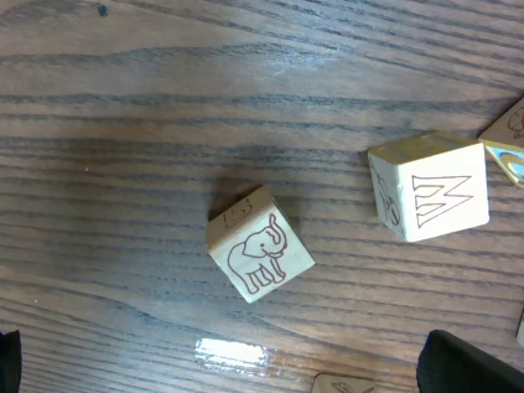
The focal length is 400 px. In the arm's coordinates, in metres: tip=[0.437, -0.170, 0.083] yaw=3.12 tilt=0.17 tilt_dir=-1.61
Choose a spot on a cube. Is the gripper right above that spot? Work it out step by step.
Cube: at (427, 166)
Spot straight below the gripper: (201, 241)
Gap right in the picture ≈ 0.078 m
Gap up in the picture ≈ 0.036 m
Picture right, in the arm's axes = (cos(yaw), sin(yaw)) = (cos(3.12), sin(3.12)) = (-1.000, 0.022)
Picture up, in the arm's axes = (-sin(yaw), cos(yaw)) = (-0.022, -1.000)
Move = gap right × picture right + gap up × picture up = 0.078 × (-1.000, 0.022) + 0.036 × (-0.022, -1.000) = (-0.079, -0.034) m
Goal = tip + move = (0.437, -0.170) + (-0.079, -0.034) = (0.358, -0.204) m
Length of the move = √((-0.079)² + (-0.034)²) = 0.086 m
Lined up (within 0.02 m)? 0.086 ≥ 0.02, so no
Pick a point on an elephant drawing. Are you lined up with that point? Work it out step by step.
Elephant drawing: at (254, 254)
Spot straight below the gripper: (201, 241)
Gap right in the picture ≈ 0.019 m
Gap up in the picture ≈ 0.001 m
Picture right, in the arm's axes = (cos(yaw), sin(yaw)) = (cos(3.12), sin(3.12)) = (-1.000, 0.022)
Picture up, in the arm's axes = (-sin(yaw), cos(yaw)) = (-0.022, -1.000)
Move = gap right × picture right + gap up × picture up = 0.019 × (-1.000, 0.022) + 0.001 × (-0.022, -1.000) = (-0.019, -0.001) m
Goal = tip + move = (0.437, -0.170) + (-0.019, -0.001) = (0.418, -0.171) m
Length of the move = √((-0.019)² + (-0.001)²) = 0.019 m
Lined up (within 0.02 m)? 0.019 < 0.02, so yes
